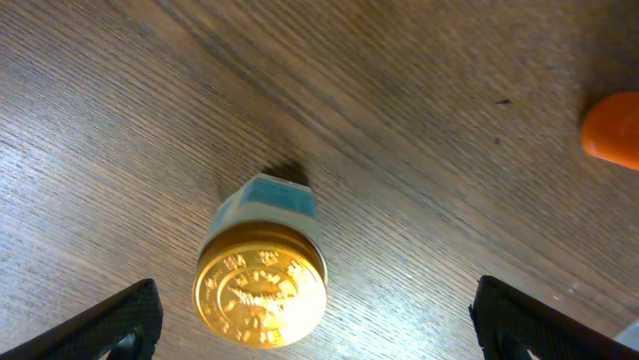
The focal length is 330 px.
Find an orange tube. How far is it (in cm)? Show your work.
Location: (611, 121)
Edges: (610, 96), (610, 160)
Apparent size = 160 − 96 = 64 px
Actual size ≈ 2.6 cm
Depth = focal length × actual size / apparent size = 330 × 2.6 / 64 = 13.4 cm
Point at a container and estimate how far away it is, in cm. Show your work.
Location: (261, 280)
Edges: (199, 250), (326, 272)
Apparent size = √((326 − 199)² + (272 − 250)²) = 129 px
Actual size ≈ 3.8 cm
Depth = focal length × actual size / apparent size = 330 × 3.8 / 129 = 9.7 cm
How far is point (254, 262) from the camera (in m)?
0.09
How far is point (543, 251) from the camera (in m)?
0.16
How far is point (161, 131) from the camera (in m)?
0.13
